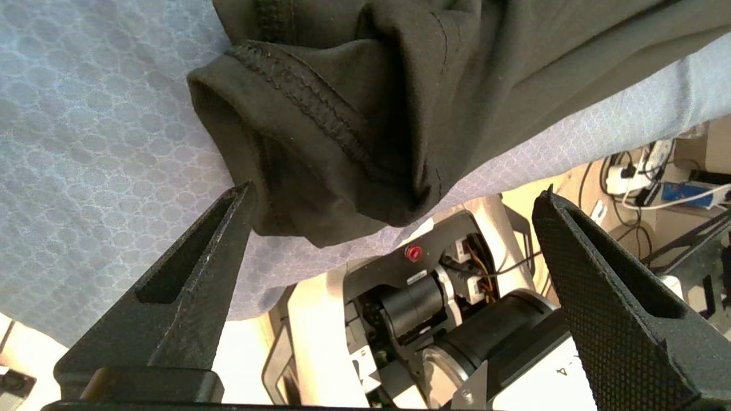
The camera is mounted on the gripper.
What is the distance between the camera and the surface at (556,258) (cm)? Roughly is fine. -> That's 11cm.
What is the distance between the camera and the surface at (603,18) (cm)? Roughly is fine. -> That's 17cm.
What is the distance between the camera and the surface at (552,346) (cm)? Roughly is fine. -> That's 38cm.
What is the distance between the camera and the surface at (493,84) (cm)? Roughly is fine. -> That's 13cm.
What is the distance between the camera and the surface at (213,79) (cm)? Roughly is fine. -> That's 10cm.
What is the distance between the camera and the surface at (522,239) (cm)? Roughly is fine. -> That's 73cm.
